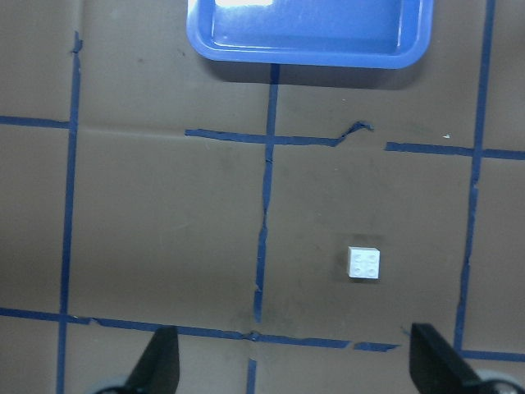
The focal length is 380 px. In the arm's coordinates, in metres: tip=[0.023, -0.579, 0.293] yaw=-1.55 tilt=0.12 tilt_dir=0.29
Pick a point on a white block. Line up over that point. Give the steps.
White block: pixel (363, 258)
Where the gripper would land: (283, 246)
Offset right in the image ≈ 0.090 m
Offset up in the image ≈ -0.013 m
Image right, in the arm's axes = (cos(yaw), sin(yaw)) = (cos(-1.55), sin(-1.55)) = (0.021, -1.000)
Image up, in the arm's axes = (-sin(yaw), cos(yaw)) = (1.000, 0.021)
Move = offset right × image right + offset up × image up = 0.090 × (0.021, -1.000) + (-0.013) × (1.000, 0.021) = (-0.011, -0.090) m
Goal = tip + move = (0.023, -0.579) + (-0.011, -0.090) = (0.012, -0.669) m
Distance to move = √((-0.011)² + (-0.090)²) = 0.091 m
Already lined up (within 0.02 m)? 0.091 ≥ 0.02, so no
